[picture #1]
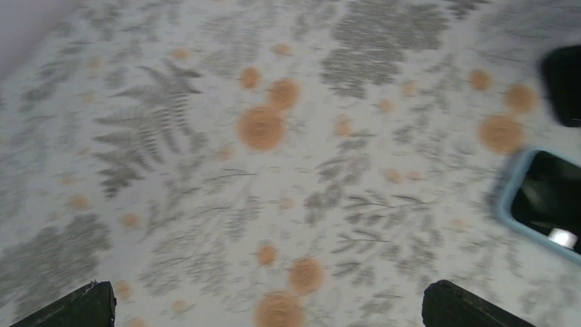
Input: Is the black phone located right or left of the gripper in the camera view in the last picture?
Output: right
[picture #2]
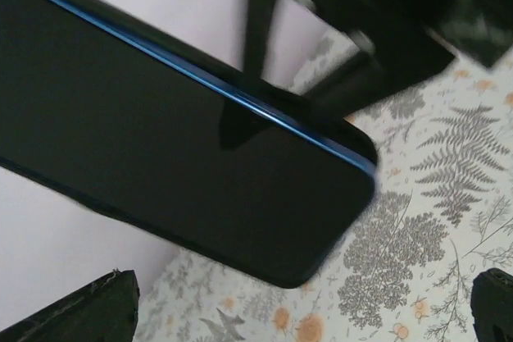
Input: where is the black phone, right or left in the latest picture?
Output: left
